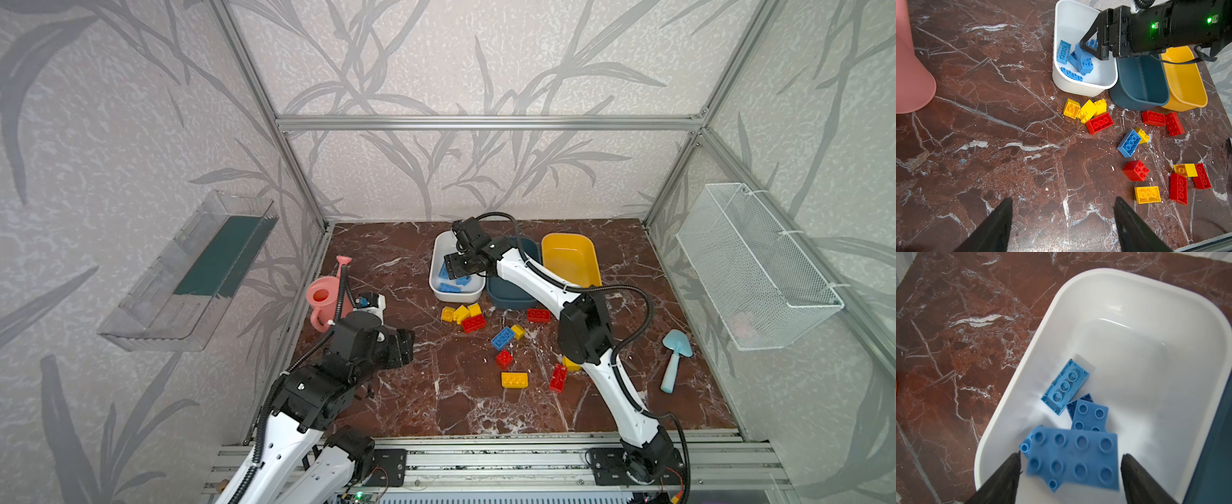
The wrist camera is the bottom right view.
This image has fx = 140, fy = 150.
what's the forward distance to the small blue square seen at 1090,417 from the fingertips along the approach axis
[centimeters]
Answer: 4.6 cm.
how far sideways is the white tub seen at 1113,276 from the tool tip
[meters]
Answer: Right 0.042 m.
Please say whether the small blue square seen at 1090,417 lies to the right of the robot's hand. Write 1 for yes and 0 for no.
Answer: 1
